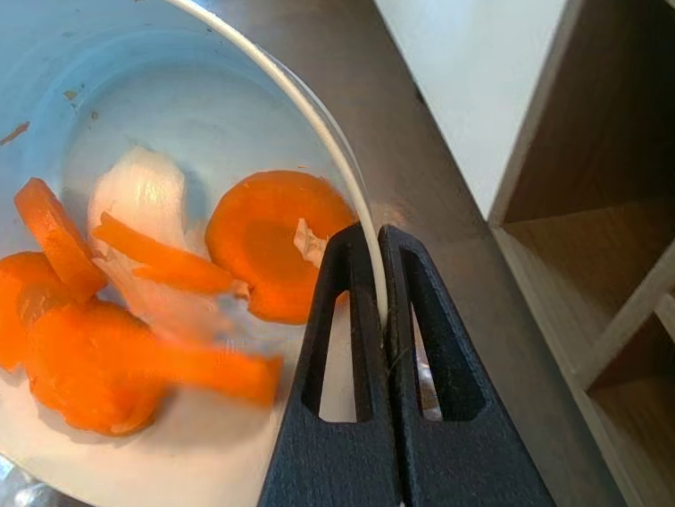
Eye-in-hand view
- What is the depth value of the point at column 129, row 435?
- Somewhere near 165 millimeters.
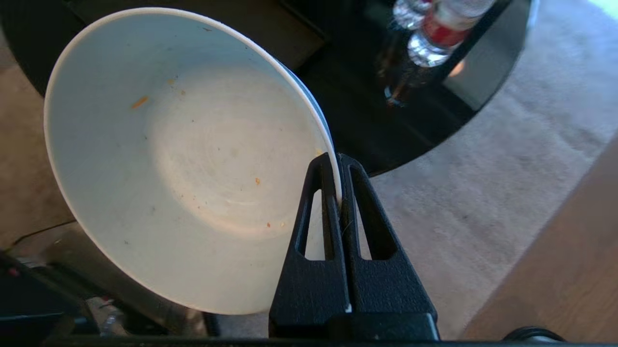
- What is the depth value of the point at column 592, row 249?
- Somewhere near 891 millimeters.
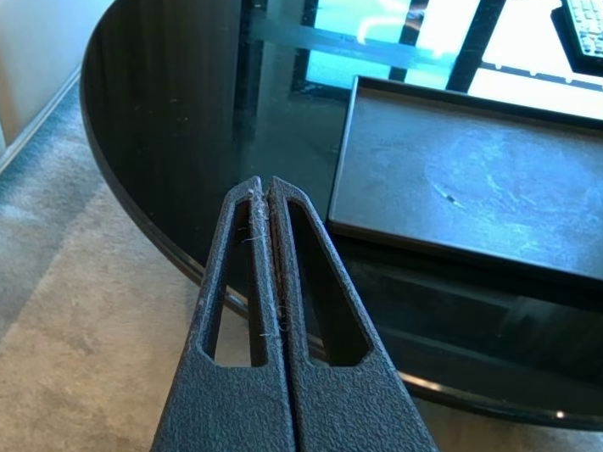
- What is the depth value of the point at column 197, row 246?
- Somewhere near 466 millimeters.
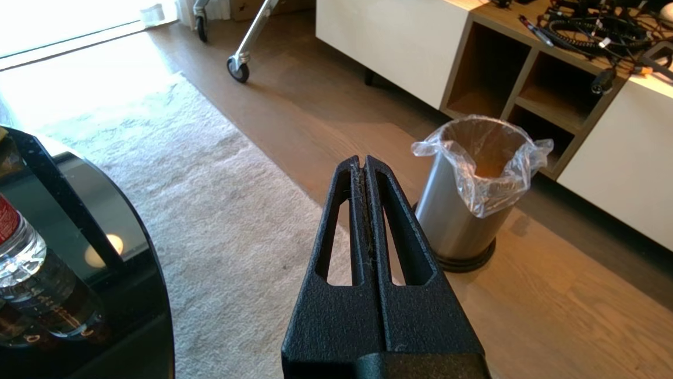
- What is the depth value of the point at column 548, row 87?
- Somewhere near 981 millimeters.
